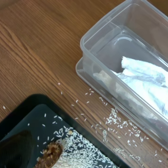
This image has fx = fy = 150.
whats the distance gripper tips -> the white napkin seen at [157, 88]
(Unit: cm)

about 22.6 centimeters

